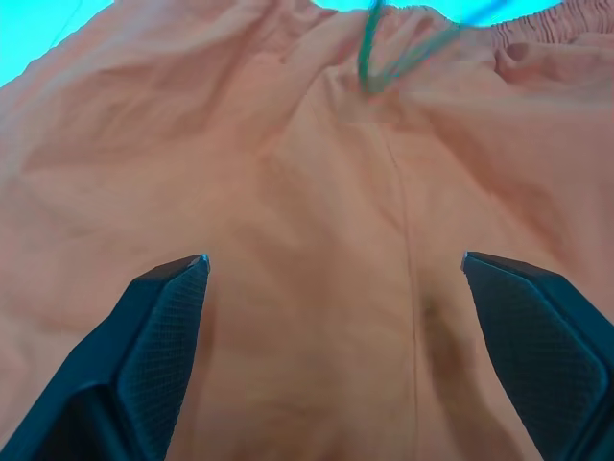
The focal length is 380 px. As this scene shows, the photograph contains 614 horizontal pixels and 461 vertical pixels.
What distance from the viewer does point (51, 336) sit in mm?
108

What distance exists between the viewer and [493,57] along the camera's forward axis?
0.170 m

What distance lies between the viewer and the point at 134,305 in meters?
0.070

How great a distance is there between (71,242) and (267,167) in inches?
2.75

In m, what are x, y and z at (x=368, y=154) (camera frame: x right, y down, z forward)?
(0.022, -0.028, 0.137)

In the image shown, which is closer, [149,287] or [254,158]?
[149,287]

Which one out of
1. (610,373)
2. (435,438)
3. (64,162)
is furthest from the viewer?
(64,162)

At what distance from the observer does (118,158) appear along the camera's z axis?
140mm

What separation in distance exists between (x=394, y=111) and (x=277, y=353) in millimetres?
105

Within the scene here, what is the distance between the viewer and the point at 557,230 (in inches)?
4.82

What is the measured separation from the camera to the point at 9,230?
0.405ft

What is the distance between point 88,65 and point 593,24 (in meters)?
0.234

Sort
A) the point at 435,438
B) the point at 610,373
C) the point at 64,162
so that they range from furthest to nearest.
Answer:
the point at 64,162 > the point at 435,438 > the point at 610,373

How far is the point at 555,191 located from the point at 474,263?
0.182 feet

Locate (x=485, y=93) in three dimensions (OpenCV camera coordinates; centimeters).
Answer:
(7.3, -5.7, 15.3)

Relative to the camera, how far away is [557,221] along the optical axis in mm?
123

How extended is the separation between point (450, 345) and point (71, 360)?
3.64 inches

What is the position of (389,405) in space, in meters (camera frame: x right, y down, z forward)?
(0.022, 0.045, 0.098)

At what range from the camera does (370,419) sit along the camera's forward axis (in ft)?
0.315

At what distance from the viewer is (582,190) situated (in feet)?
0.408

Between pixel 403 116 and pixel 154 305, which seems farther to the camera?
pixel 403 116

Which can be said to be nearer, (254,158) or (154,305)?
(154,305)

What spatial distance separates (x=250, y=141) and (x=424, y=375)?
102 millimetres
